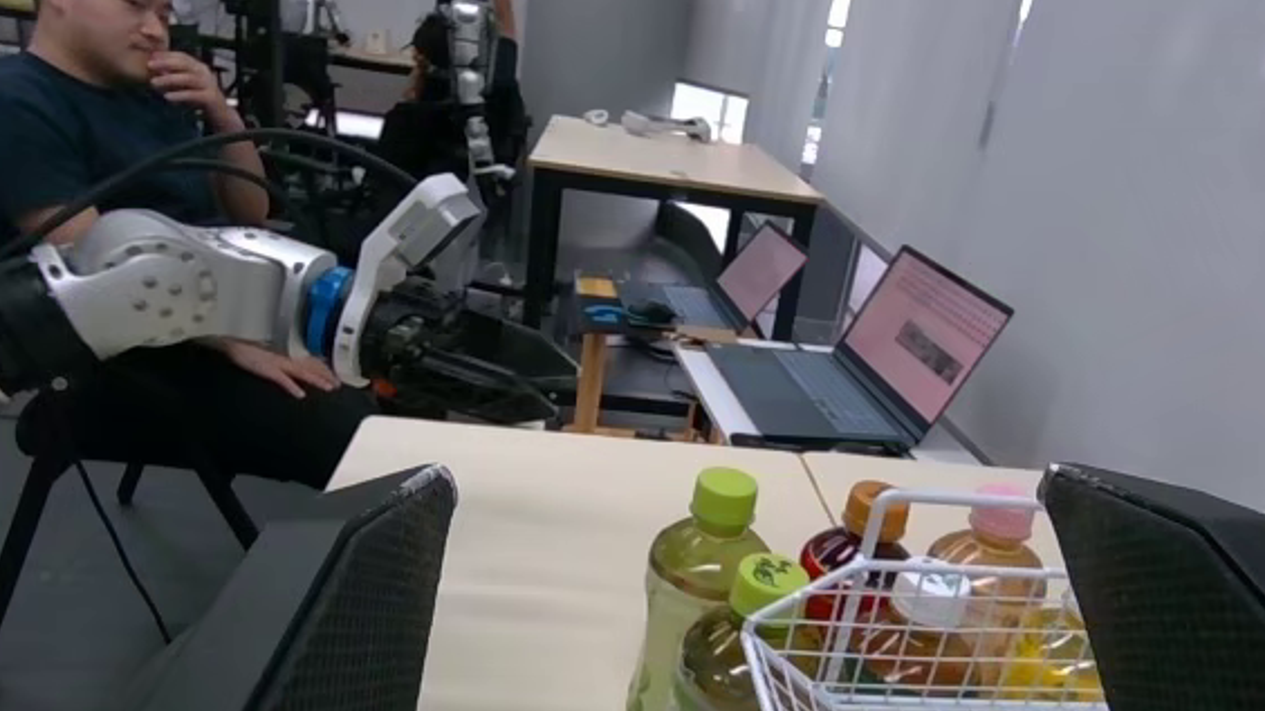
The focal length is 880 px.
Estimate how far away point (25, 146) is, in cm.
98.1
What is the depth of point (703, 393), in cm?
116.4
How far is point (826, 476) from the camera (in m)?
0.769
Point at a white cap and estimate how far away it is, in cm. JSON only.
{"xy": [931, 602], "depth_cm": 35.0}
